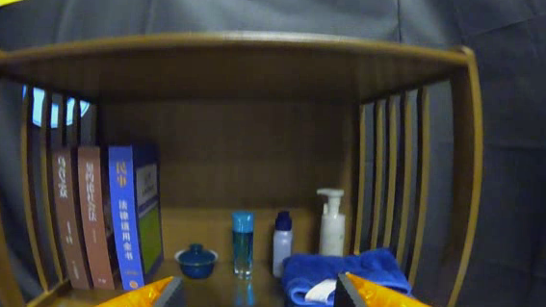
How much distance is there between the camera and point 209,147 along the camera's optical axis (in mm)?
595

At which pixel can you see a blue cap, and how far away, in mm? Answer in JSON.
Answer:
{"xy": [244, 219], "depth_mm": 501}

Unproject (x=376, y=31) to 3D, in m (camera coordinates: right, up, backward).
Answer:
(0.355, 0.478, -0.964)

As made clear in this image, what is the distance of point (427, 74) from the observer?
0.34m

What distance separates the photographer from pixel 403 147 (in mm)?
432

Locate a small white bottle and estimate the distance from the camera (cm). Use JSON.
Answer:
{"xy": [281, 243], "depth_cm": 51.5}

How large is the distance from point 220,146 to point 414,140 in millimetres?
352

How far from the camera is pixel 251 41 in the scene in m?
0.26

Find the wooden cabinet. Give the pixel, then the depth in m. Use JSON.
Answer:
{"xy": [225, 181], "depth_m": 0.598}

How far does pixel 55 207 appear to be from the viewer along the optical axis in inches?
15.05

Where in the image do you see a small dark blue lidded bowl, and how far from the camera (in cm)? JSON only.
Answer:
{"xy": [196, 262], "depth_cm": 49.1}

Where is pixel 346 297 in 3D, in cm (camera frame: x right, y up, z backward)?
(3.2, -7.0, -11.8)

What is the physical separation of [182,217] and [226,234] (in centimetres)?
9.5

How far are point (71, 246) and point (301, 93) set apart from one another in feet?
1.54

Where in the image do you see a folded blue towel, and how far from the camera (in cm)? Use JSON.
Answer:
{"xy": [367, 268], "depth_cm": 41.0}

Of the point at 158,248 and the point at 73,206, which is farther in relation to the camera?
the point at 158,248

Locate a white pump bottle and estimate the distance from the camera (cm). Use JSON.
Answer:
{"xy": [330, 221], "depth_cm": 52.9}

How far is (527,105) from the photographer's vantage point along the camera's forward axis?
0.60 metres

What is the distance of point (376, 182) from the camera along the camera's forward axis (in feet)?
1.72

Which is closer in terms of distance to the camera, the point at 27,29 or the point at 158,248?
the point at 158,248

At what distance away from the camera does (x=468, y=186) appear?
289 millimetres

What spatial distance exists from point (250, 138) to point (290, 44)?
0.36 metres

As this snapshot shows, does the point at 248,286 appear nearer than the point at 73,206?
No
